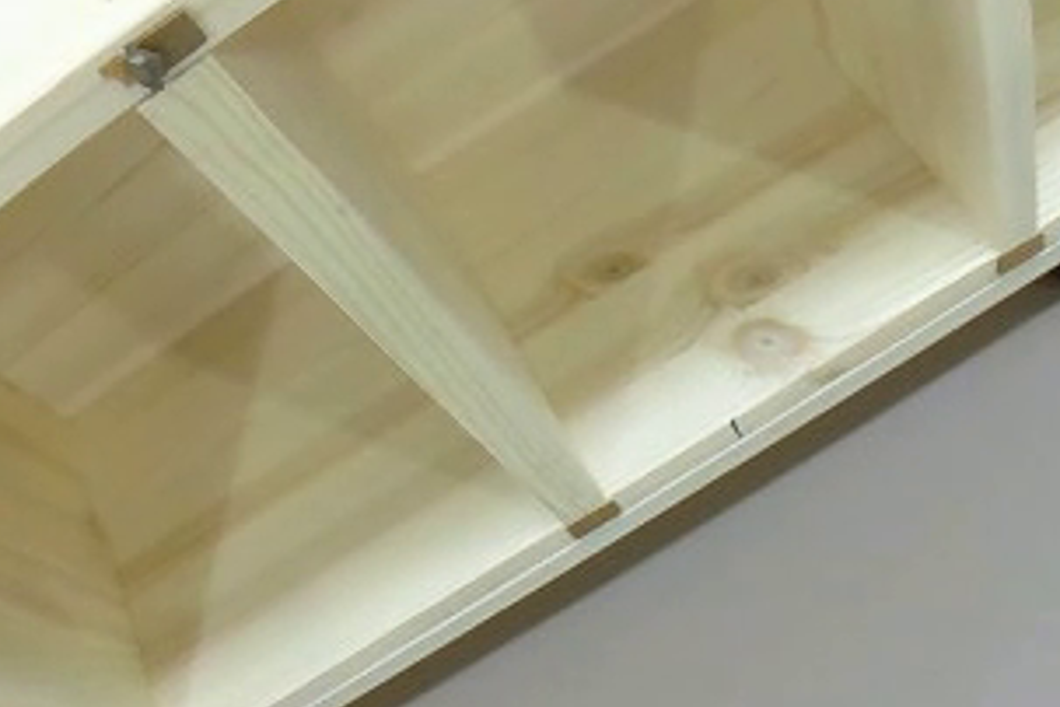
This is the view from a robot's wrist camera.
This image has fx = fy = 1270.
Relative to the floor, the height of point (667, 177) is 3 in.
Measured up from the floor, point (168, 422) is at 3 in.
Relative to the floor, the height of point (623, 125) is 3 in.
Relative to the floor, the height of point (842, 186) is 3 in.
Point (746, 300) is 3 in above the floor.
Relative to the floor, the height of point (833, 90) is 3 in.
